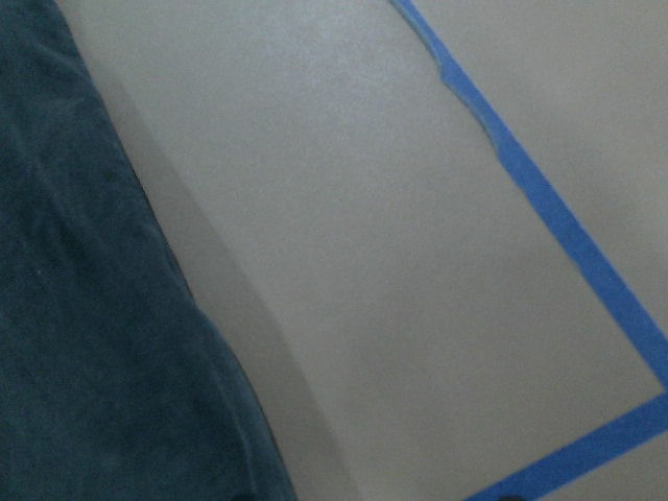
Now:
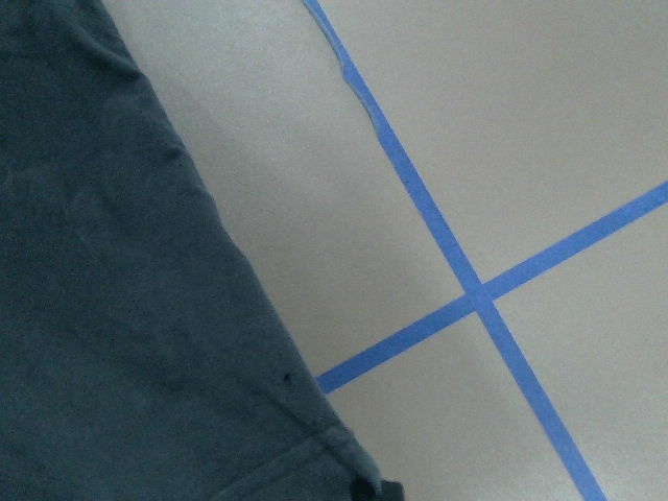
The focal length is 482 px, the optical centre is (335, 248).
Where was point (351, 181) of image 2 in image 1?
[461, 221]
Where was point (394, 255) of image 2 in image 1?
[535, 329]
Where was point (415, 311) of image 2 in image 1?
[579, 419]
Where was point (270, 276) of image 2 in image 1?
[352, 363]
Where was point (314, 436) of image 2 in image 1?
out of view
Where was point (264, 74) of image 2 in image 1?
[335, 90]
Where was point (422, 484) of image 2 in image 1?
out of view
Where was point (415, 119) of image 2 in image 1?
[553, 125]
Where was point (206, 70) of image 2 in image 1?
[262, 94]
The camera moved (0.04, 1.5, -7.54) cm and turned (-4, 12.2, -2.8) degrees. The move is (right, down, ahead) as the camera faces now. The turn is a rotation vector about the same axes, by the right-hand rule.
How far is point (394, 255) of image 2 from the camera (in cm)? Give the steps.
Same point in image 1: (535, 329)
Lens distortion: small
Without the rotation = (535, 329) rotated by (4, -12.2, 2.8) degrees = (419, 297)
Disparity in y = 297 - 255 = 42 px
Pixels from centre = 297 - 248 = 49 px
Depth = (focal length * move down - pixels from centre * move ahead) / disparity = (482 * 1.5 - 49 * (-7.54)) / 42 = (723 - (-369.46)) / 42 = 1092.46 / 42 = 26.0 cm
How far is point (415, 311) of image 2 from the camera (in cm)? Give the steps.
Same point in image 1: (579, 419)
Lens distortion: small
Without the rotation = (579, 419) rotated by (4, -12.2, 2.8) degrees = (451, 379)
Disparity in y = 379 - 311 = 68 px
Pixels from centre = 379 - 248 = 131 px
Depth = (focal length * move down - pixels from centre * move ahead) / disparity = (482 * 1.5 - 131 * (-7.54)) / 68 = (723 - (-987.74)) / 68 = 1710.74 / 68 = 25.2 cm
